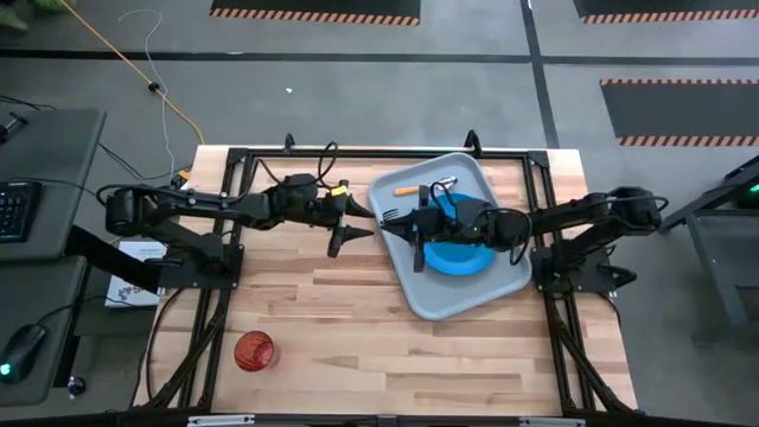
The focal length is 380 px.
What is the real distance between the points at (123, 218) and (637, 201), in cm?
92.0
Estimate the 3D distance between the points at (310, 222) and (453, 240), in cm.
31.5
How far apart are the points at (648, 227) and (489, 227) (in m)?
0.271
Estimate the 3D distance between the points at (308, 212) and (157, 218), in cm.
28.8
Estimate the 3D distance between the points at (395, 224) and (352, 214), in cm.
13.7
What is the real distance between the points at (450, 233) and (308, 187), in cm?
30.2
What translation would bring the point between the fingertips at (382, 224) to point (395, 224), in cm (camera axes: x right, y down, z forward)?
2.8, 0.0, -0.6
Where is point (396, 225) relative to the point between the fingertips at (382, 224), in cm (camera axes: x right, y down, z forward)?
3.1, 0.3, 0.3
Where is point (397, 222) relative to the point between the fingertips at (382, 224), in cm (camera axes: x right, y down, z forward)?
3.3, -0.5, -1.2
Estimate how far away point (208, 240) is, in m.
0.905
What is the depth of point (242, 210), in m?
0.771
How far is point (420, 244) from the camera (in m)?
0.780
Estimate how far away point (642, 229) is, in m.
0.668
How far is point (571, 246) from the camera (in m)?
0.881
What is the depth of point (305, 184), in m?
0.769
